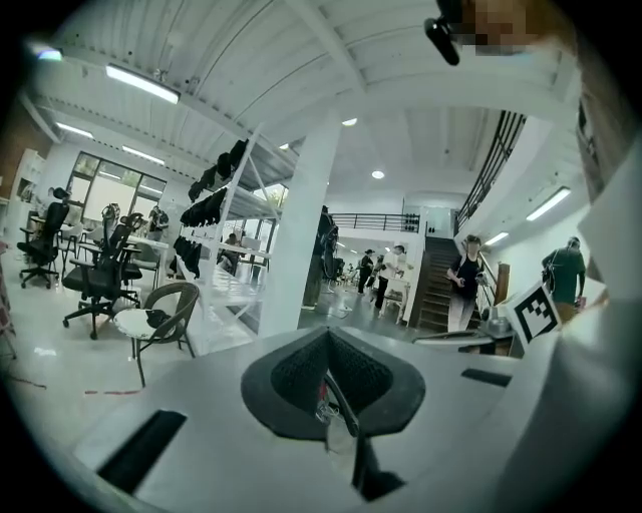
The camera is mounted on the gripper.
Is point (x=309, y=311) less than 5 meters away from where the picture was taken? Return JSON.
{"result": true}
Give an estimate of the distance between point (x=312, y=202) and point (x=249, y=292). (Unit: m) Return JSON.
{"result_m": 1.04}
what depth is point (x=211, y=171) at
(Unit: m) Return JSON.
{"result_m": 1.22}
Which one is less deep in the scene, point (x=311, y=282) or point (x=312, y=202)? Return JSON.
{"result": "point (x=312, y=202)"}
